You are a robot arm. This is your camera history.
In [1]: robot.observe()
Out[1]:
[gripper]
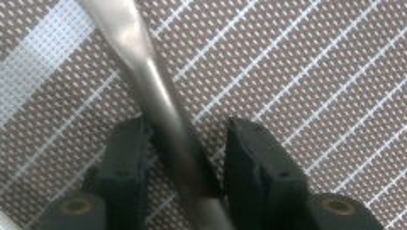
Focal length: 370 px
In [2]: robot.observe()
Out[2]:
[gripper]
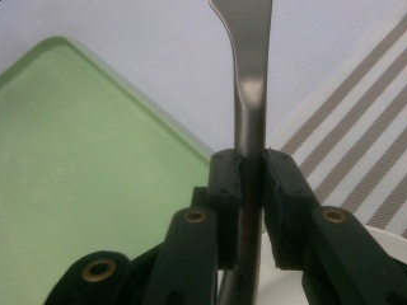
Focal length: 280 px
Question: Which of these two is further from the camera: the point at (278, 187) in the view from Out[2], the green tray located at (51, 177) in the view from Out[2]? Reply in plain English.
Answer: The green tray located at (51, 177) in the view from Out[2], I'd say.

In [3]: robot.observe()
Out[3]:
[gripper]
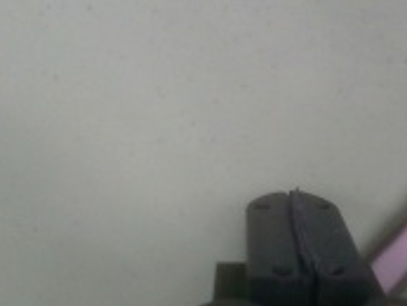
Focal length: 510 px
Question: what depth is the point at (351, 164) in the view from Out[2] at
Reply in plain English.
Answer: The depth is 22.6 centimetres.

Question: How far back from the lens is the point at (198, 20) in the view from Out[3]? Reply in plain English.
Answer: The point at (198, 20) in the view from Out[3] sits about 12.0 centimetres away.

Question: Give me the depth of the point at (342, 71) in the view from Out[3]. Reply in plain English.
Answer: Looks like 11.5 centimetres.

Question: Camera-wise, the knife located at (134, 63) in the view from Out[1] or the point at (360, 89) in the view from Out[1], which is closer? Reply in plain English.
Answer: The knife located at (134, 63) in the view from Out[1] is nearer.

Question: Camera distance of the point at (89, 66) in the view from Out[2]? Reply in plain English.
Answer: Roughly 35.2 centimetres from the viewpoint.

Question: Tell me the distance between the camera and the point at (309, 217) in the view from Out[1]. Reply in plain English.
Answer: That's 6.7 centimetres.

